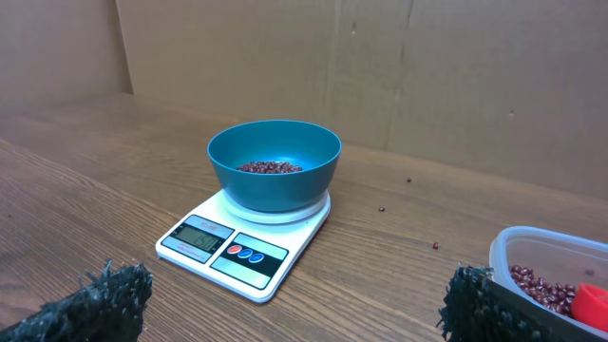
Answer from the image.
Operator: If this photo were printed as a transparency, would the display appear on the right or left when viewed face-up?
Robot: Left.
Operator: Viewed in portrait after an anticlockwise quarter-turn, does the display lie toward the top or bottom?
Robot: Bottom.
